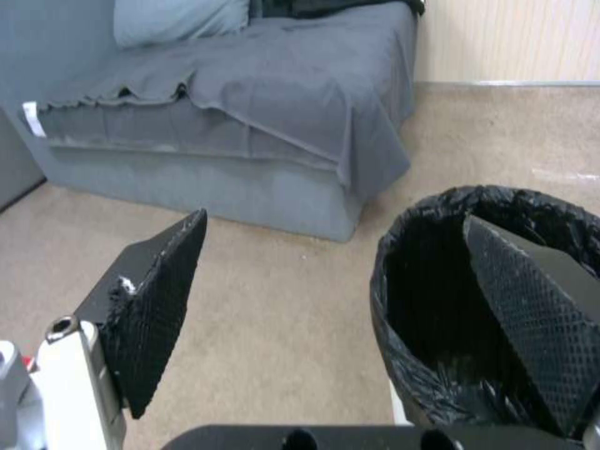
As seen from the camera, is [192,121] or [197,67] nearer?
[192,121]

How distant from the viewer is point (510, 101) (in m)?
0.97

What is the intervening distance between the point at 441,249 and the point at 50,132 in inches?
47.82

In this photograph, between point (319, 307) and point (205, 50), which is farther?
point (205, 50)

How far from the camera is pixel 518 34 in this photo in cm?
97.9

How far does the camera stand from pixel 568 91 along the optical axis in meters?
0.94

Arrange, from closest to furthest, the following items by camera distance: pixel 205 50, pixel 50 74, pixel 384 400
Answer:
pixel 384 400
pixel 205 50
pixel 50 74

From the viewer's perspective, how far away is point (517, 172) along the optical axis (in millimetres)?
760

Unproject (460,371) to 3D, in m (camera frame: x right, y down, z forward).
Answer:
(0.253, 0.167, 0.480)

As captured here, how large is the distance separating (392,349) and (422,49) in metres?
1.12

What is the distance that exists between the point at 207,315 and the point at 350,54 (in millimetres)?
526

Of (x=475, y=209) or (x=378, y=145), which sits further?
(x=378, y=145)

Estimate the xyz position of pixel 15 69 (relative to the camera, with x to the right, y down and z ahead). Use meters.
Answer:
(-1.019, -0.433, 1.095)

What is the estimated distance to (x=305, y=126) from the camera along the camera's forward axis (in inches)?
23.61

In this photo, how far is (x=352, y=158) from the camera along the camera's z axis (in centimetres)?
59.5

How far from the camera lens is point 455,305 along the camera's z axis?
0.43 meters

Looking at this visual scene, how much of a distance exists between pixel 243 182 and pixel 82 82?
27.88 inches

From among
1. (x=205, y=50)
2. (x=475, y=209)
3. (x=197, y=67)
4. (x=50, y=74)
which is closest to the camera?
(x=475, y=209)

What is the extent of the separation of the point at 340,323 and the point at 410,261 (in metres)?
0.26

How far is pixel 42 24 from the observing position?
114.0cm

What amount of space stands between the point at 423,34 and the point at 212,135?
84.8 cm

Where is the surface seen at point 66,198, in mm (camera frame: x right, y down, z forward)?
(-938, -95, 1226)

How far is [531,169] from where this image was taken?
2.475 ft
